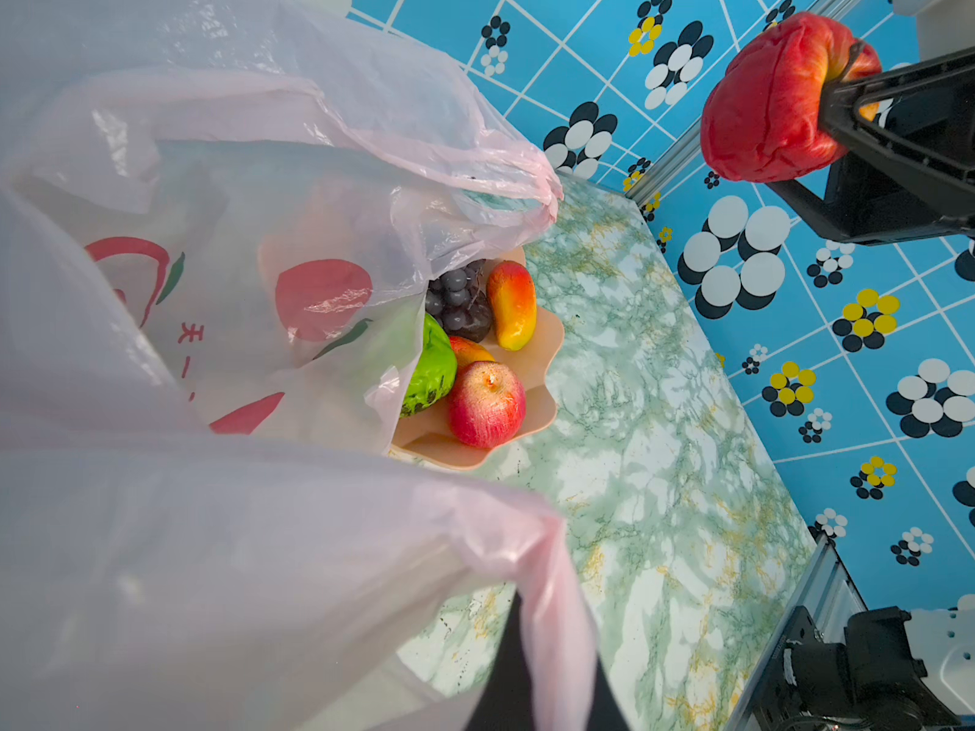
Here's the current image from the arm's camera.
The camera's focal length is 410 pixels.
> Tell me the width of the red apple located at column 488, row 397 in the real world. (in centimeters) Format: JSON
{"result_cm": 5.3}
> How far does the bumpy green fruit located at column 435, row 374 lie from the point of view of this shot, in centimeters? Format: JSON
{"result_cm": 26.2}
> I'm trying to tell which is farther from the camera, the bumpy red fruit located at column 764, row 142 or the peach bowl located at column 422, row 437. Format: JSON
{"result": "peach bowl"}
